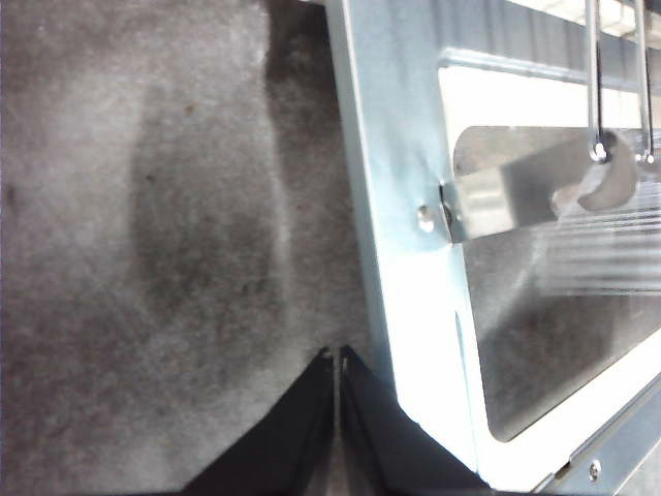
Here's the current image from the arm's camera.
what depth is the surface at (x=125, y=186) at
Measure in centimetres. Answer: 11.1 cm
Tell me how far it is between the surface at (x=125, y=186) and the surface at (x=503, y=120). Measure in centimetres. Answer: 13.4 cm
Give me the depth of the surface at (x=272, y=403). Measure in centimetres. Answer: 13.2 cm
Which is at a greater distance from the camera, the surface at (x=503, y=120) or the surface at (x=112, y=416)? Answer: the surface at (x=503, y=120)
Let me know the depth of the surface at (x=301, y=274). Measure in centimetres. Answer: 14.0 cm
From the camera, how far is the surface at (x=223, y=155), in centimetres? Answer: 12.6 cm
